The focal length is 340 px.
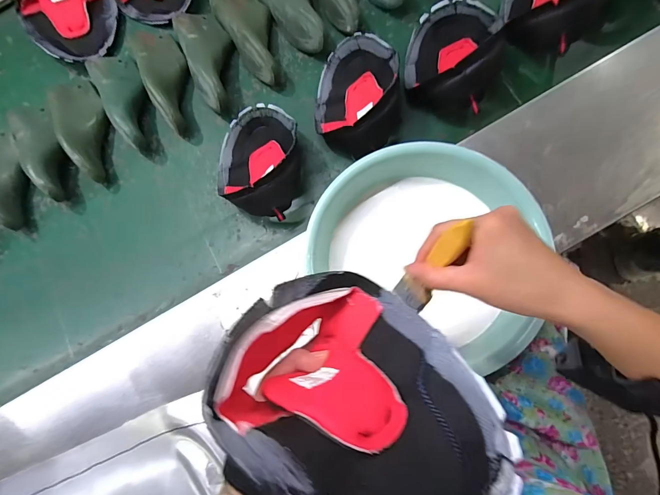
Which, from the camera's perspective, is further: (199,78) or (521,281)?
(199,78)

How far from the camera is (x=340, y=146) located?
0.600m

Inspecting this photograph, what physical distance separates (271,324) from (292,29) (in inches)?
23.62

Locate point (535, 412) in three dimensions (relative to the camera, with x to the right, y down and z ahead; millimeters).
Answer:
(234, 187, 390)

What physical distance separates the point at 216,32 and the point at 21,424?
2.472 feet

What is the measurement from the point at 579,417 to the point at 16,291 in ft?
3.038

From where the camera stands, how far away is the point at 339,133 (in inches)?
22.21

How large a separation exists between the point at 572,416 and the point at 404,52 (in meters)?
0.627

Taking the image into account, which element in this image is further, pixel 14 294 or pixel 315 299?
pixel 14 294

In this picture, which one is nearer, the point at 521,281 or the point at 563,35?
the point at 521,281

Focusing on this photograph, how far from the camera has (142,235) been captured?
64.0cm

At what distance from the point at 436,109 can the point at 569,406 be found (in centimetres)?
47.5

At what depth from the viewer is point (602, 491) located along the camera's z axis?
37.3 centimetres

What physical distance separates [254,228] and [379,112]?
0.944ft

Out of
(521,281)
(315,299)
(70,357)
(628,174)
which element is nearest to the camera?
(521,281)

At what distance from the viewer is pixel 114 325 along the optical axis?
2.024 ft

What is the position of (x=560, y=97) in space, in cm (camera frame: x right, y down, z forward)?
(37.3, -24.3, 55.5)

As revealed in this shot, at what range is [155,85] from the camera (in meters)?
0.599

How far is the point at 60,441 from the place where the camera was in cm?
55.1

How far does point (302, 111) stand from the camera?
642 mm

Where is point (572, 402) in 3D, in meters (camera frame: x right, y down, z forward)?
(0.281, 0.180, 0.399)

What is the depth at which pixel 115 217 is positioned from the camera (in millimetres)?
655

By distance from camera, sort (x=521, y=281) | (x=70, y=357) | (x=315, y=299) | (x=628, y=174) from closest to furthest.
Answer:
1. (x=521, y=281)
2. (x=315, y=299)
3. (x=628, y=174)
4. (x=70, y=357)
